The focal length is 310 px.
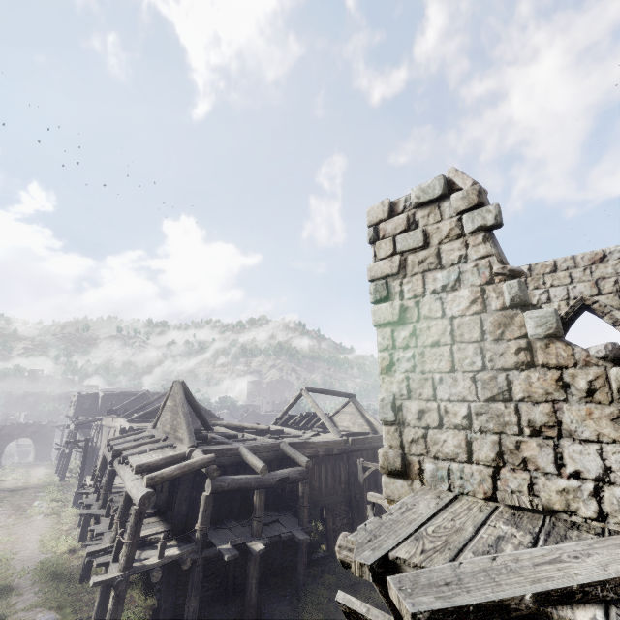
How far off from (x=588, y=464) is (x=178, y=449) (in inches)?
613

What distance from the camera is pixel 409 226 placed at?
5570 millimetres

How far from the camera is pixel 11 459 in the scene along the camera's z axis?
172 ft

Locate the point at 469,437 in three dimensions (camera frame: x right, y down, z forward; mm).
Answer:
(2233, 1785, 4344)

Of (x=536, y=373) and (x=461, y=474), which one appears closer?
(x=536, y=373)

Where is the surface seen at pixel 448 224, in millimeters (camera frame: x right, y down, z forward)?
(2282, -1417, 5125)

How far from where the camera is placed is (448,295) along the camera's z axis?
4.91 meters

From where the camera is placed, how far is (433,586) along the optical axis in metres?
2.28

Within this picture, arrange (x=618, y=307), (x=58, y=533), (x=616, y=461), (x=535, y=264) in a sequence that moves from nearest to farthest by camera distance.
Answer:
(x=616, y=461), (x=618, y=307), (x=535, y=264), (x=58, y=533)

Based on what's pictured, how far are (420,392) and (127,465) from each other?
14.7 m

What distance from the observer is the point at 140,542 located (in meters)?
12.0

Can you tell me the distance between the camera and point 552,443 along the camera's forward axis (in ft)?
12.3

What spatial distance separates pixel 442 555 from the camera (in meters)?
2.78

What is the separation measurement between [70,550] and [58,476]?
1911 centimetres

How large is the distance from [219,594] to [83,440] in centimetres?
1753

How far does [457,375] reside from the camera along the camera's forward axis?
4.59 metres

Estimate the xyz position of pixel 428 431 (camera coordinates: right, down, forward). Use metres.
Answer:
(1.81, 1.85, 4.72)

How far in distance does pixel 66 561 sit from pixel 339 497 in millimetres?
14445

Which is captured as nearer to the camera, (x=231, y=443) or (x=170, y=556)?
(x=170, y=556)

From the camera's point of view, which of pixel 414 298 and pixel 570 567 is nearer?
pixel 570 567

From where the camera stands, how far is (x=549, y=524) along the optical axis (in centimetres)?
342

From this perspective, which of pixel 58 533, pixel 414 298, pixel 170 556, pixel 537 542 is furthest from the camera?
pixel 58 533

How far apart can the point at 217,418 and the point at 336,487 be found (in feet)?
57.2
